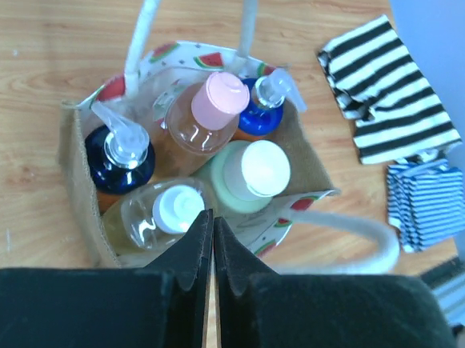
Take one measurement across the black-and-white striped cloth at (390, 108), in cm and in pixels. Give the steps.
Physical span ≈ 25.2 cm
Edges: (354, 30), (413, 155)
Span in the image = √((413 − 354)² + (155 − 30)²) = 138 px
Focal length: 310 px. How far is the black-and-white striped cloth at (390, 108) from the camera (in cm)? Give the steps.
Depth = focal length × physical span ÷ span in the image = 310 × 25.2 ÷ 138 = 56.6 cm
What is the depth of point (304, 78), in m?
0.50
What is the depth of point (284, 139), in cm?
31.4
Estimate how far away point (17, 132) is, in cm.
32.5
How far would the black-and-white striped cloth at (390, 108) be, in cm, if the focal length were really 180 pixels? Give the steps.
Depth = focal length × physical span ÷ span in the image = 180 × 25.2 ÷ 138 = 32.9 cm
